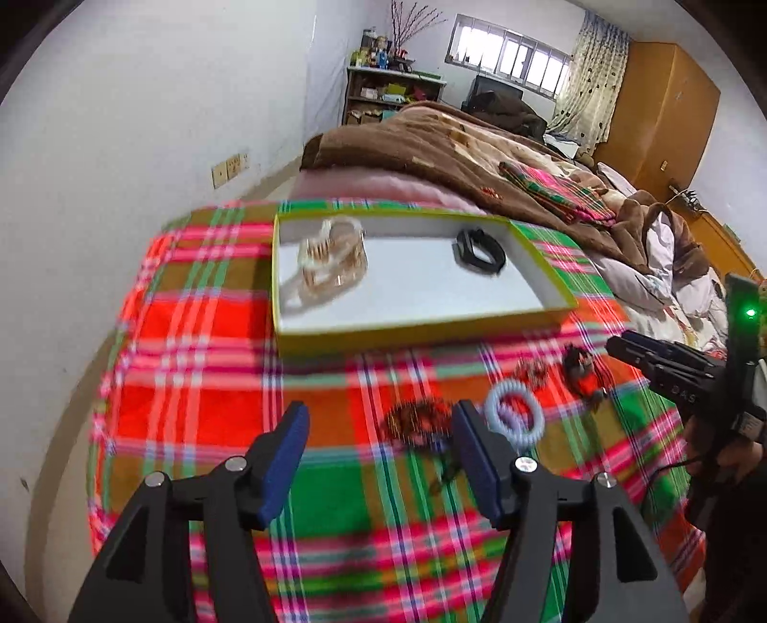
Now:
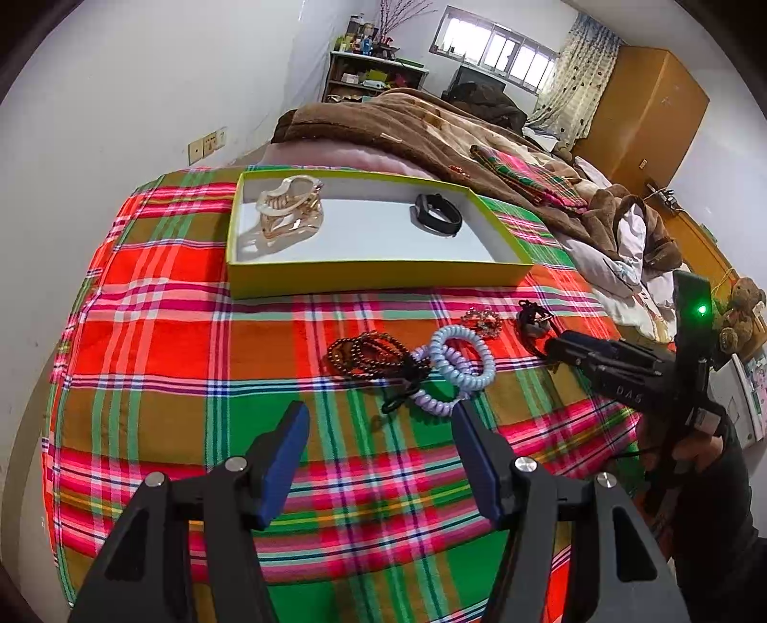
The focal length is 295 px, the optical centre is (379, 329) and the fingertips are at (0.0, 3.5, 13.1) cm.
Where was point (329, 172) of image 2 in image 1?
[367, 210]
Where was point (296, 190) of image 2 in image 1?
[336, 233]
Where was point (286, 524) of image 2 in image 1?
[352, 586]
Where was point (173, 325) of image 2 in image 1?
[221, 393]
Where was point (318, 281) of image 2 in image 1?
[369, 340]
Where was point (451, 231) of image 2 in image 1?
[495, 269]
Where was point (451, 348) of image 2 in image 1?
[504, 406]
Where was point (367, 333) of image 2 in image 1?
[424, 398]
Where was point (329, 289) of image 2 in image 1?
[379, 345]
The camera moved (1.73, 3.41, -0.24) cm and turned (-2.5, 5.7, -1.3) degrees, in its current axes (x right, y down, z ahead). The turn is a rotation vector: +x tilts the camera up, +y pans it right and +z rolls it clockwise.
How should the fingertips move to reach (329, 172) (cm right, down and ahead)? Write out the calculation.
Match in image 1: (367, 210)
Lens distortion: too large to triangulate
Depth ~ 28.3 cm
Right of the camera ~ -5.4 cm
Down from the camera ~ -16.9 cm
From the fingertips = (right, down, depth) - fingertips = (-5.4, -16.9, 28.3) - (0.0, 3.5, 13.1) = (-5.4, -20.4, 15.2) cm
Between the fingers? no
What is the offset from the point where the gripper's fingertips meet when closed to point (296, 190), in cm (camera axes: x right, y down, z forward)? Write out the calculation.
Match in image 1: (336, 233)
Lens distortion: too large to triangulate
Depth ~ 25.6 cm
Right of the camera ~ -8.1 cm
Down from the camera ~ -13.6 cm
From the fingertips = (right, down, depth) - fingertips = (-8.1, -13.6, 25.6) - (0.0, 3.5, 13.1) = (-8.1, -17.1, 12.5) cm
Between the fingers? no
